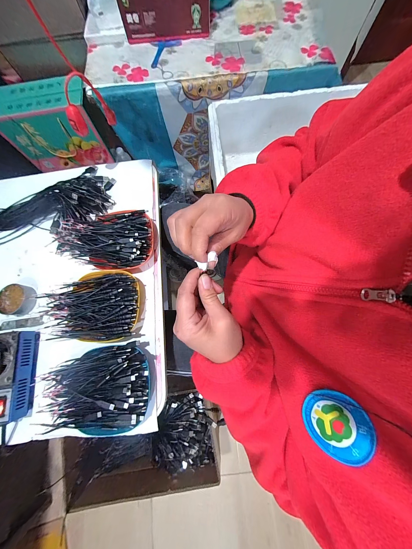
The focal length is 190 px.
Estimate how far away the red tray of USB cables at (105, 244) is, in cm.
41.5
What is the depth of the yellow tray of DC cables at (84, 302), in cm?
37.7
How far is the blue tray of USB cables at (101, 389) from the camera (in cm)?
34.0
